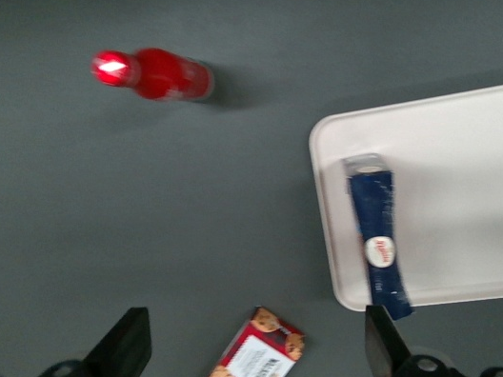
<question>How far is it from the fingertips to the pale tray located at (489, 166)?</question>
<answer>40.0 centimetres from the fingertips.</answer>
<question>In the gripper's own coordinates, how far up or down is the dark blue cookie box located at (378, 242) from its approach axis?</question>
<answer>You'd move 3.5 centimetres down.</answer>
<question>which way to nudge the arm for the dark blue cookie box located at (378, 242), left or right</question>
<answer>Right.</answer>
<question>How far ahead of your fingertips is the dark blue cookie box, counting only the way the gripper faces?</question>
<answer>I'd say 20.0 centimetres.</answer>
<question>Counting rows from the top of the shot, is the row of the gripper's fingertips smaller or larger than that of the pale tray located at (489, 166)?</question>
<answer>The row number is larger for the gripper's fingertips.</answer>
